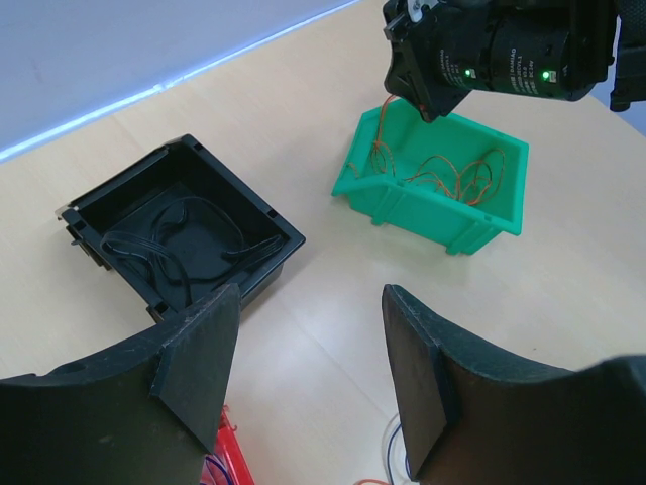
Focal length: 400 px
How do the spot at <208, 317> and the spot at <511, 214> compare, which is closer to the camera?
spot at <208, 317>

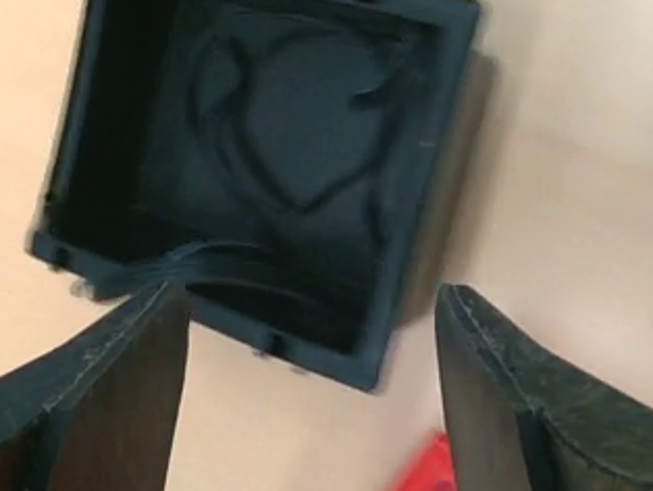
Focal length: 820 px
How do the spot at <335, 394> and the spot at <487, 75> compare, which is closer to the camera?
spot at <487, 75>

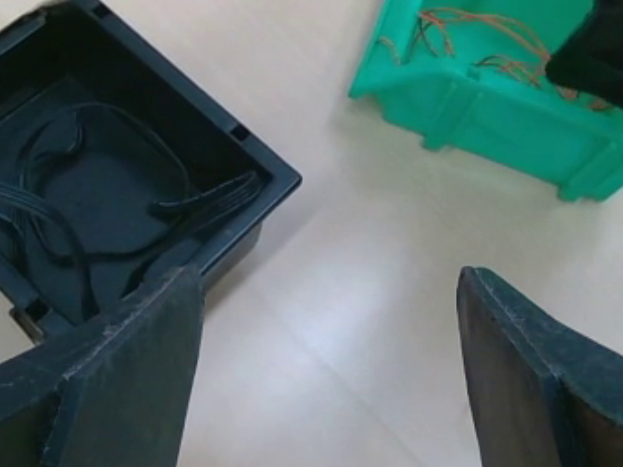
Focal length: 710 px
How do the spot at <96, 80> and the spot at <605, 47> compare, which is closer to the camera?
spot at <605, 47>

